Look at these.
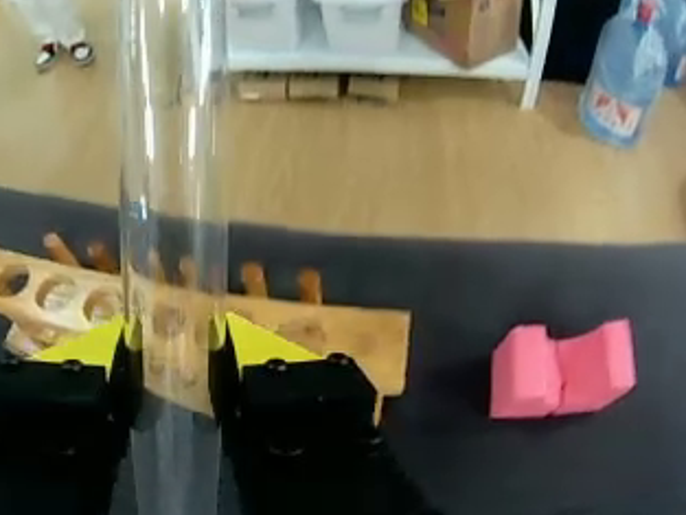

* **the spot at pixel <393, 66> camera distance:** 142.0cm
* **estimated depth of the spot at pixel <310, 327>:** 19.5cm
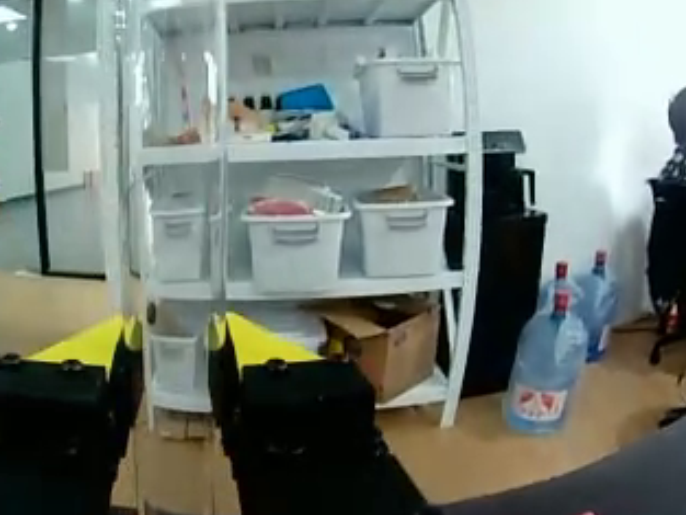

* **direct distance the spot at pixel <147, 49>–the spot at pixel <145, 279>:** 5.1cm
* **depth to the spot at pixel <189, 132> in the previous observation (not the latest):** 9.3cm
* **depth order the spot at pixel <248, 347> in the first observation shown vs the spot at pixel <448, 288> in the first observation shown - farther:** The spot at pixel <448, 288> in the first observation shown
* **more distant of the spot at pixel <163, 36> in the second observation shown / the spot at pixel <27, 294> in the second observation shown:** The spot at pixel <27, 294> in the second observation shown
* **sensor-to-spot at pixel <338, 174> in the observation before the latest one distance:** 137.7cm
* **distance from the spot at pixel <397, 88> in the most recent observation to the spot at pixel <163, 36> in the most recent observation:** 131.6cm
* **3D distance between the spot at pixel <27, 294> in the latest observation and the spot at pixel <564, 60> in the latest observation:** 341.6cm
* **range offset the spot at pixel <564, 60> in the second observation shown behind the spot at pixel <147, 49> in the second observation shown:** 174.4cm
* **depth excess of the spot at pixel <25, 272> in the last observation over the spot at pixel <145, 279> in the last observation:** 292.1cm
